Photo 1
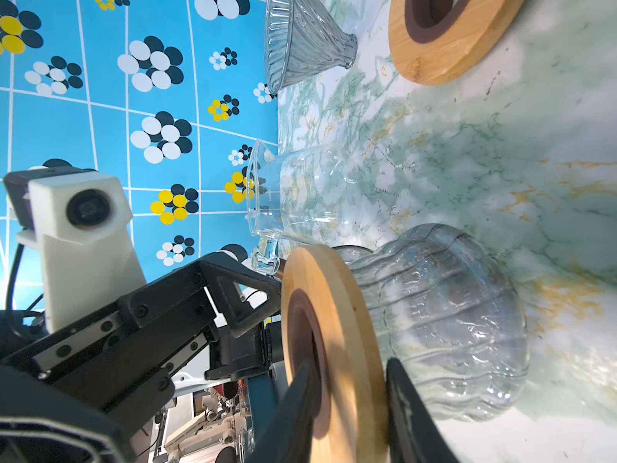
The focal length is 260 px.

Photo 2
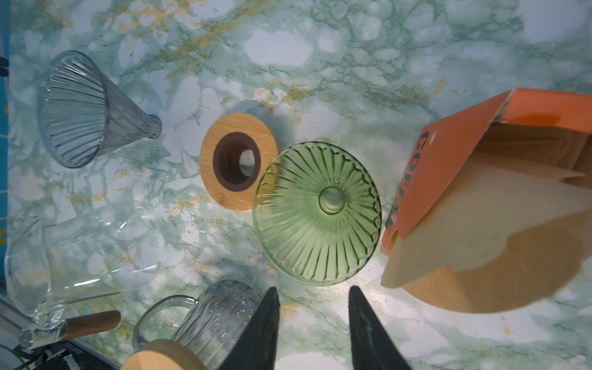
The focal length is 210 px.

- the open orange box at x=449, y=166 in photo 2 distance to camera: 10.5 centimeters
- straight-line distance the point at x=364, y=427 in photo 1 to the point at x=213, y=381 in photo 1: 47.6 centimeters
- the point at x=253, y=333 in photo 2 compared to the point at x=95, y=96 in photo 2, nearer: the point at x=253, y=333 in photo 2
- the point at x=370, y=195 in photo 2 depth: 14.1 centimeters
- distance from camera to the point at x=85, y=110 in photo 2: 24.6 centimeters
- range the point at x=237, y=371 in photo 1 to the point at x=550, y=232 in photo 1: 42.6 centimeters
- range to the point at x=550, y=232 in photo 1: 10.7 centimeters
